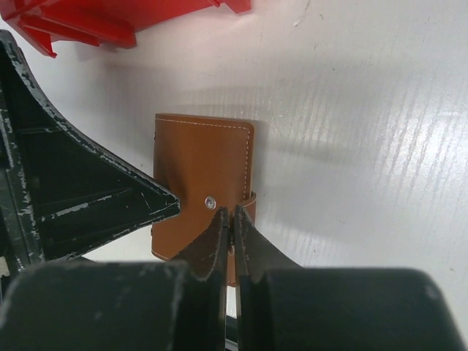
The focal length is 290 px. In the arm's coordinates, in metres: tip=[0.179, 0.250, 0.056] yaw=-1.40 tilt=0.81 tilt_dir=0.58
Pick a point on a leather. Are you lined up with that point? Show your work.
Leather: pixel (203, 153)
Spot straight below the gripper: (255, 198)
Error right in the image ≈ -0.032 m
Error up in the image ≈ 0.029 m
Image right, in the arm's axes = (cos(yaw), sin(yaw)) = (cos(-1.40), sin(-1.40)) = (0.170, -0.985)
Image up, in the arm's axes = (-sin(yaw), cos(yaw)) = (0.985, 0.170)
Move = error right × image right + error up × image up = -0.032 × (0.170, -0.985) + 0.029 × (0.985, 0.170) = (0.023, 0.036) m
New position = tip + move = (0.179, 0.250) + (0.023, 0.036) = (0.202, 0.286) m
Length of the move = √(0.023² + 0.036²) = 0.043 m
Lined up (within 0.02 m)? 0.043 ≥ 0.02, so no
